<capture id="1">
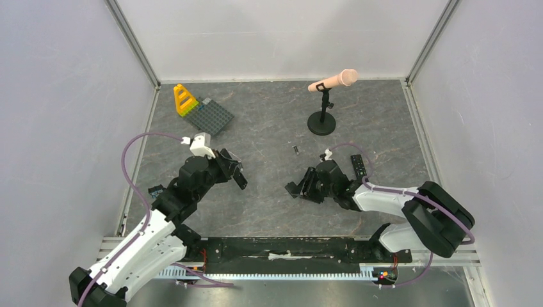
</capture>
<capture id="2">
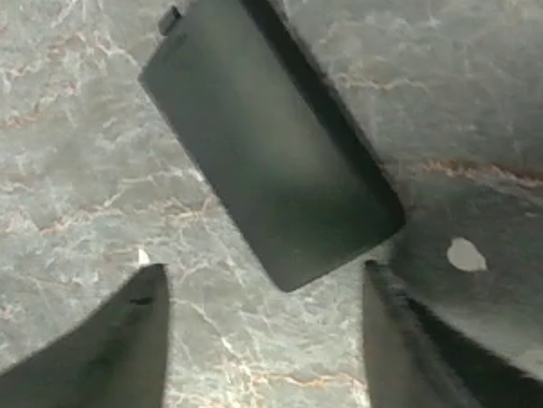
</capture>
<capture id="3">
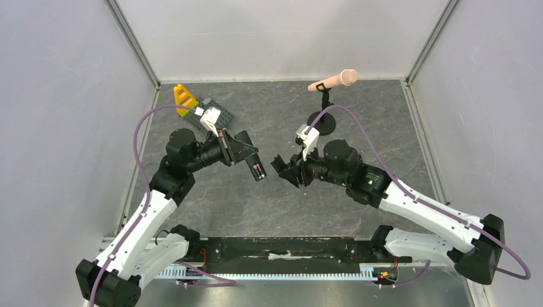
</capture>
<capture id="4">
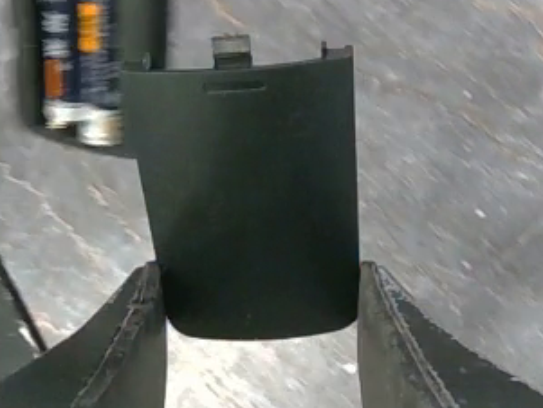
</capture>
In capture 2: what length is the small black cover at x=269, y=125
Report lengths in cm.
~5.8 cm
